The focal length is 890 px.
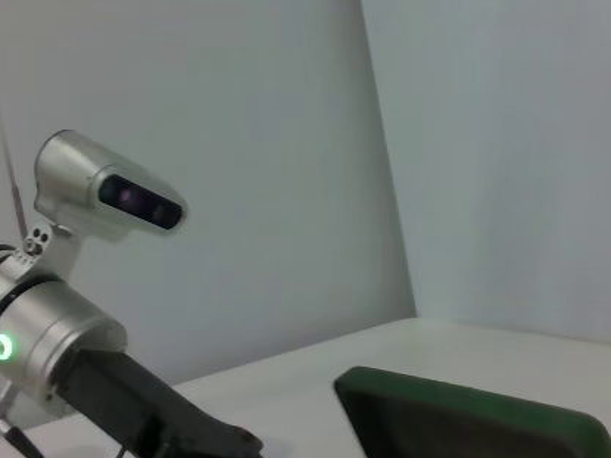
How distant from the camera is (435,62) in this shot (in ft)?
2.830

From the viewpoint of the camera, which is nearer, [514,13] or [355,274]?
[514,13]

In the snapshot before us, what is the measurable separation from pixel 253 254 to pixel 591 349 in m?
0.336

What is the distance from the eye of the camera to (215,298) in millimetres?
885

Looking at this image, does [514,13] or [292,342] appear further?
[292,342]

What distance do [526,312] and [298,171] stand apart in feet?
0.886

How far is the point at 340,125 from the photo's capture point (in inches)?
37.46

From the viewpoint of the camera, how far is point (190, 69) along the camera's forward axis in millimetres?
857

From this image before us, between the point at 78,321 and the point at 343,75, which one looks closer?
the point at 78,321

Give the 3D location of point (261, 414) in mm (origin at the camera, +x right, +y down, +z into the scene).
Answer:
(-36, 149, 719)

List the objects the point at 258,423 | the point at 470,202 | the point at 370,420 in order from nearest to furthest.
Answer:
the point at 370,420 < the point at 258,423 < the point at 470,202

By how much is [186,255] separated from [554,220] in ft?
1.131

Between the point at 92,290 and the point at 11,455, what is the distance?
16.9cm

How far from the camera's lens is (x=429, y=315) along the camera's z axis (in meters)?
0.967

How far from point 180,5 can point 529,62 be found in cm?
33.1

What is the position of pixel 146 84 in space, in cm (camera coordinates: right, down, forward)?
(-15.0, -13.6, 83.5)

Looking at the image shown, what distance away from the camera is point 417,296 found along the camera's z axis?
3.219 ft

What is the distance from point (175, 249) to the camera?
85.9 cm

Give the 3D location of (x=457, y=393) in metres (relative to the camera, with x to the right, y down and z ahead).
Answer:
(0.066, 0.072, 0.394)

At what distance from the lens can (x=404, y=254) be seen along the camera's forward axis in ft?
3.285

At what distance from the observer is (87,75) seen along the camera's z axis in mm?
806

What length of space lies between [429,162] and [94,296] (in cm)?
35.6

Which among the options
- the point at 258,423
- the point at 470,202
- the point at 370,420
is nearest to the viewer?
the point at 370,420
